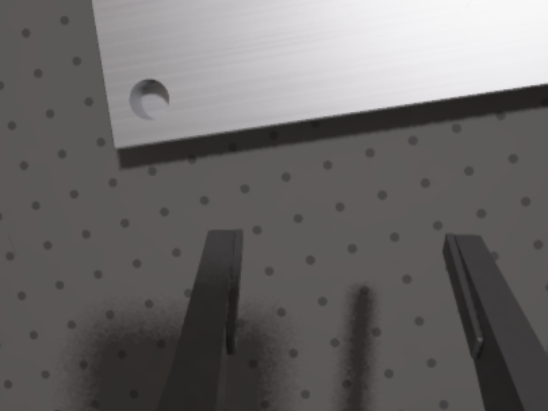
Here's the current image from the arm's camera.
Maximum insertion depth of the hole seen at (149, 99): 1 cm
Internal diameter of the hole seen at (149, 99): 1 cm
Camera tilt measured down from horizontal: 80 degrees
